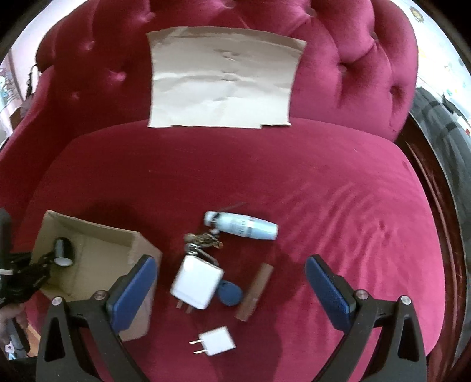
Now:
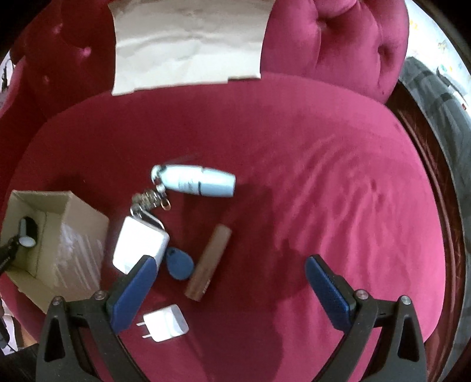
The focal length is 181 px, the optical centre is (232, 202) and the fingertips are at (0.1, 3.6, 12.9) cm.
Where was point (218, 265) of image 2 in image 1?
[262, 293]
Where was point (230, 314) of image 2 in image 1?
[269, 331]
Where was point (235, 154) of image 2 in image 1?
[272, 202]
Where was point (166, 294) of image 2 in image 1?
[218, 317]
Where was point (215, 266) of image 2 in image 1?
[259, 295]
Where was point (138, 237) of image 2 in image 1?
[199, 273]
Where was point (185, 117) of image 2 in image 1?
[226, 163]
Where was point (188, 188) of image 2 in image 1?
[238, 232]
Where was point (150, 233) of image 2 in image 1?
[207, 269]
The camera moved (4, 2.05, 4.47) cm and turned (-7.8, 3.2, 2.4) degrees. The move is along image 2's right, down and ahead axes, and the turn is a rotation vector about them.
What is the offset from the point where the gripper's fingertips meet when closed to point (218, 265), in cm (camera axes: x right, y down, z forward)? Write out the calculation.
Match in image 1: (262, 293)
Lens distortion: too large to triangulate
Estimated depth ~ 16.2 cm
Right of the camera ~ -1.4 cm
Down from the camera ~ 5.8 cm
From the fingertips = (right, down, depth) - fingertips = (-1.4, 5.8, 16.2) - (0.1, 3.6, 12.9) = (-1.5, 2.2, 3.3) cm
Between the fingers? no
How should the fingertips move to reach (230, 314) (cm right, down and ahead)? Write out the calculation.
Match in image 1: (269, 331)
Lens distortion: too large to triangulate
Estimated depth ~ 14.4 cm
Right of the camera ~ -0.2 cm
Down from the camera ~ 10.3 cm
From the fingertips = (right, down, depth) - fingertips = (-0.2, 10.3, 14.4) - (0.1, 3.6, 12.9) = (-0.3, 6.7, 1.5) cm
Between the fingers? no
